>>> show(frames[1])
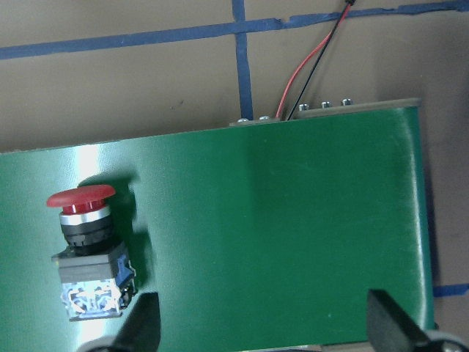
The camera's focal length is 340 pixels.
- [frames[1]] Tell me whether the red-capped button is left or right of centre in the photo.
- Left.
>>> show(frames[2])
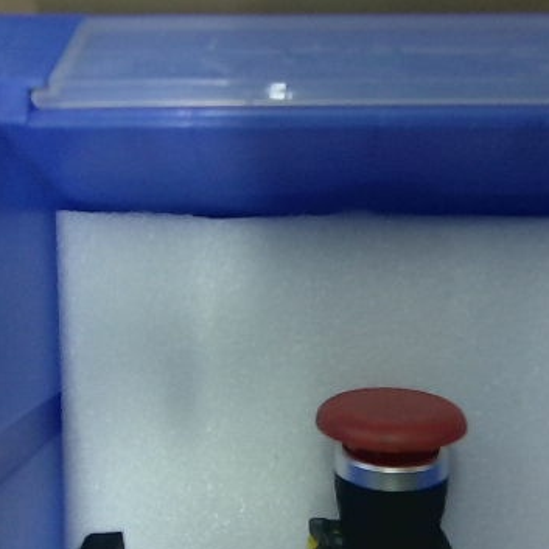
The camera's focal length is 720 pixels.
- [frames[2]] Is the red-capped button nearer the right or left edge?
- Right.
